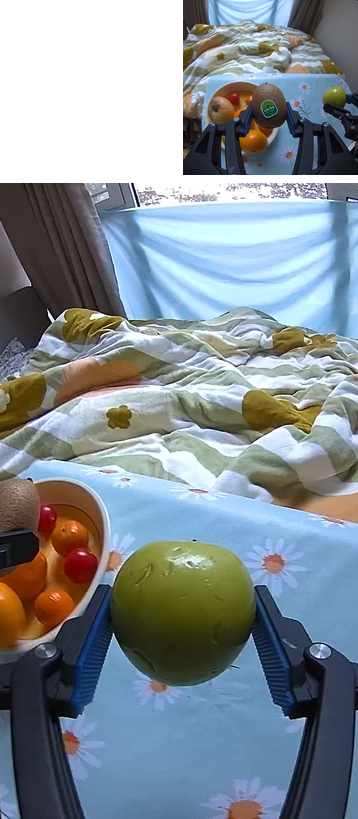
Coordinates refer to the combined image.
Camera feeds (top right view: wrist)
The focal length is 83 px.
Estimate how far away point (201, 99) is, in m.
0.352
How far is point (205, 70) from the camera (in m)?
0.458
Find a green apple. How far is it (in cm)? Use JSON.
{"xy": [334, 96], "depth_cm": 11.0}
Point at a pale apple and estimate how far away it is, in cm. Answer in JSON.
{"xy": [220, 111], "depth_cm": 14.8}
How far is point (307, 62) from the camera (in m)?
0.621
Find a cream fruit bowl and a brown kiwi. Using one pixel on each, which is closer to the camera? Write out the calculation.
Cream fruit bowl: at (238, 84), depth ≈ 23.0 cm
Brown kiwi: at (269, 105), depth ≈ 9.6 cm
Compare the depths: 9.6 < 23.0
Answer: brown kiwi
